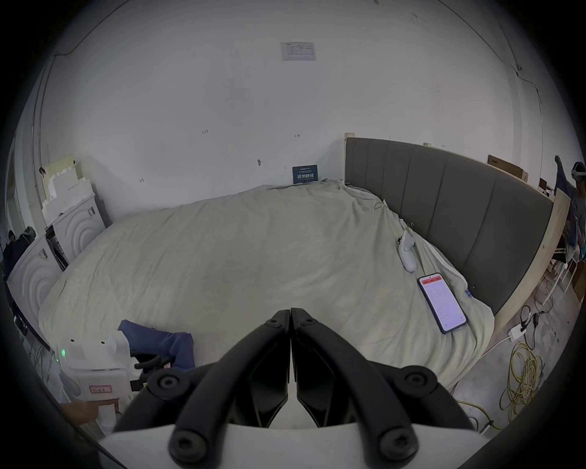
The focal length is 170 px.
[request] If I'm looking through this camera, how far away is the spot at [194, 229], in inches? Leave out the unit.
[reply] 27.3
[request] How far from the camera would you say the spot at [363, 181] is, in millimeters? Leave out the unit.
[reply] 843
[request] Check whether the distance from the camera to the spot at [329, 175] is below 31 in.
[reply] No.
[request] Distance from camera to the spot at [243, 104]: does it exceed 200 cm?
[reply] No.
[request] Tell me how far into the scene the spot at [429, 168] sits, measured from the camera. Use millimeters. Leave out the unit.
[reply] 394
